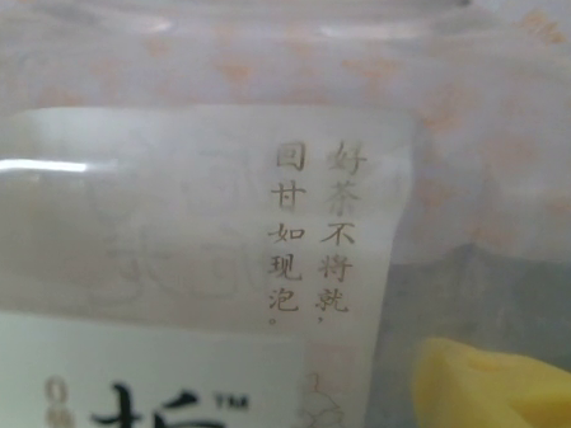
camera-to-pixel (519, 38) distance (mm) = 473
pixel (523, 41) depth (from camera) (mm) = 473
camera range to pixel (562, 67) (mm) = 483
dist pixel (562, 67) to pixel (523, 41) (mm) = 47
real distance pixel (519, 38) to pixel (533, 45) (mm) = 15
